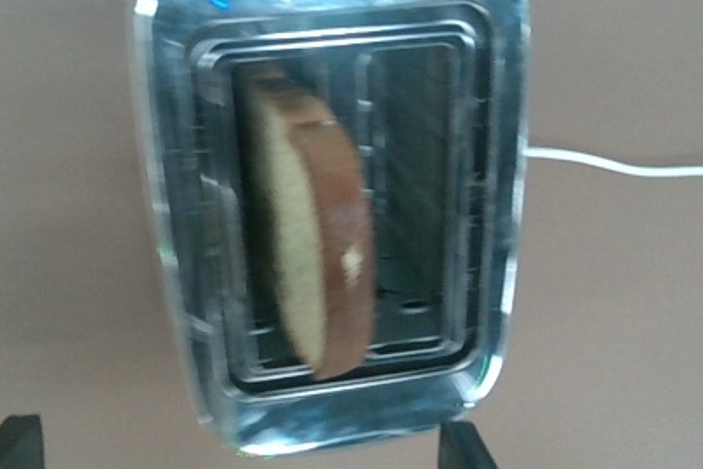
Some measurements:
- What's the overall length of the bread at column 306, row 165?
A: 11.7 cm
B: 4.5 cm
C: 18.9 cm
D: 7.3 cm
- A
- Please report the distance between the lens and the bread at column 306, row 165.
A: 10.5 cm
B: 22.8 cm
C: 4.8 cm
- B
